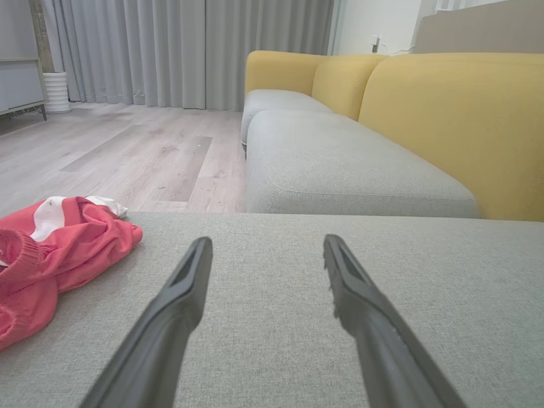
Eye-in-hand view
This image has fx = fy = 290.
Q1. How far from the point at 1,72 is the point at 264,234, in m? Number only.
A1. 2.597

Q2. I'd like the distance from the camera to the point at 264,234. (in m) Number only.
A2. 0.388

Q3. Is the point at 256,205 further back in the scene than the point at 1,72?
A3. no

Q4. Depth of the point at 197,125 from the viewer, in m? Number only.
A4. 2.712

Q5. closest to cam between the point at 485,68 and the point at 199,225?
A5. point at 199,225

